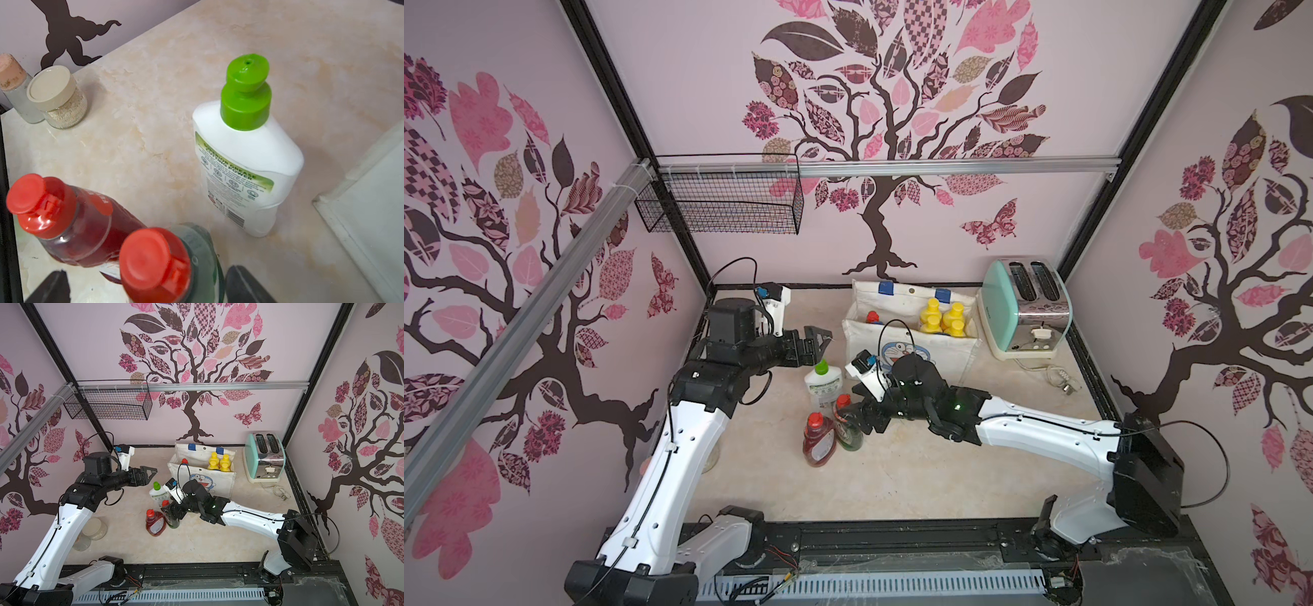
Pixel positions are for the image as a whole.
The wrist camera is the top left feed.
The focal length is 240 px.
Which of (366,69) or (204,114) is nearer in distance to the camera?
(204,114)

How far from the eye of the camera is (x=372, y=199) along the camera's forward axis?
0.245 metres

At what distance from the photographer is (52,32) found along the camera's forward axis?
0.450 m

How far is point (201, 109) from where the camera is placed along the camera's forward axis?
206mm

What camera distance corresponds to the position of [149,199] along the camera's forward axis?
0.324 meters

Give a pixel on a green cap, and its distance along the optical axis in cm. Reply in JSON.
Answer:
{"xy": [247, 109], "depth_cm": 15.7}

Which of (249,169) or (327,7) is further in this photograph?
(327,7)

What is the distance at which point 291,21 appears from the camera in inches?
19.31

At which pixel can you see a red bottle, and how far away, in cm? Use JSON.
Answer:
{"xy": [72, 222], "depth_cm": 12.4}

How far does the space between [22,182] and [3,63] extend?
0.344m

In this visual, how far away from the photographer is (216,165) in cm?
21.7

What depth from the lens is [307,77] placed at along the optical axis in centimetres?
41.4

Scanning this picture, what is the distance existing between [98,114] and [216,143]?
29.8cm

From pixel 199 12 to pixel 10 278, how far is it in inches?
22.26

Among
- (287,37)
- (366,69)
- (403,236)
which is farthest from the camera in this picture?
(287,37)

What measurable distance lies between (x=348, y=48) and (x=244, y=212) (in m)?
0.334

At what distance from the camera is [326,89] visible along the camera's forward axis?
399 mm

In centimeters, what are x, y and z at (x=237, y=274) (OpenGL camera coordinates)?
(1.1, -4.1, -9.3)

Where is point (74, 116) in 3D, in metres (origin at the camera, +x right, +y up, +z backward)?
(-0.220, 0.057, -0.384)
